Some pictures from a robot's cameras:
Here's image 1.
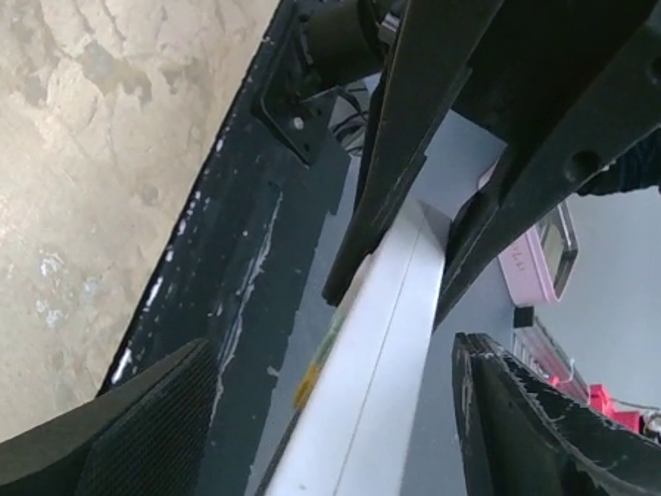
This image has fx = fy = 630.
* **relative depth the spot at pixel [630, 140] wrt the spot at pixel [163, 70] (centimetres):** -25.6
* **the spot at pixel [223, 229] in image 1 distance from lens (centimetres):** 41.1
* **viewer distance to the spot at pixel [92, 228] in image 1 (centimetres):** 33.6
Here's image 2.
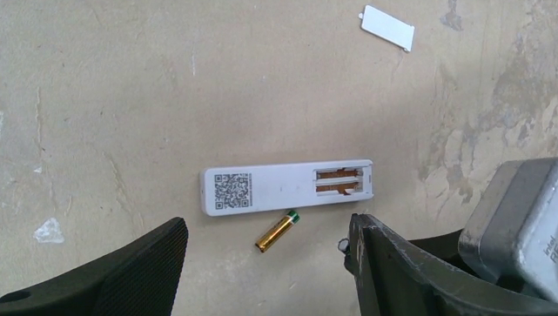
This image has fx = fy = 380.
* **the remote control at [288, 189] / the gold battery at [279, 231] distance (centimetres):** 3.8
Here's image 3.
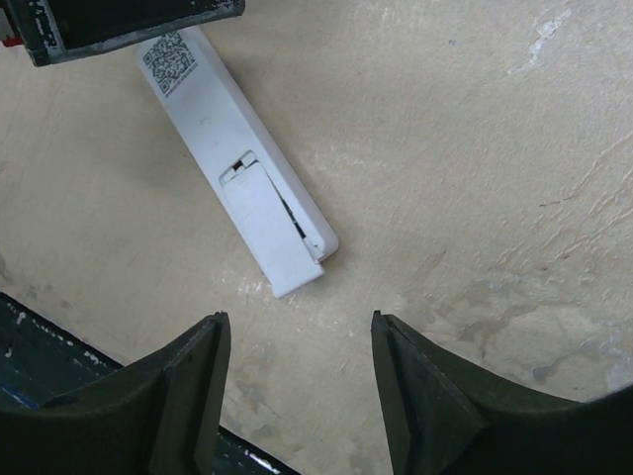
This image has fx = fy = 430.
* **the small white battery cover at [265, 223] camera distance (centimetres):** 20.2
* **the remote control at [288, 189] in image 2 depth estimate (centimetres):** 29.6
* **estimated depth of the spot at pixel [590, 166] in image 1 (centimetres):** 15.1
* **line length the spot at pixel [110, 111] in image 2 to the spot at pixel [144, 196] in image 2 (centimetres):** 6.4
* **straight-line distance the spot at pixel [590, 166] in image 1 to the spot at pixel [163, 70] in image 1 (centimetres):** 31.0
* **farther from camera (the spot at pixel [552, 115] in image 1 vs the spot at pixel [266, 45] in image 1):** spot at pixel [266, 45] in image 1
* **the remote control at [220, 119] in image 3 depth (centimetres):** 20.9
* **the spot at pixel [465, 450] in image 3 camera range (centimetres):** 6.7
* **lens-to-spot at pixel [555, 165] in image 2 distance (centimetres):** 10.6
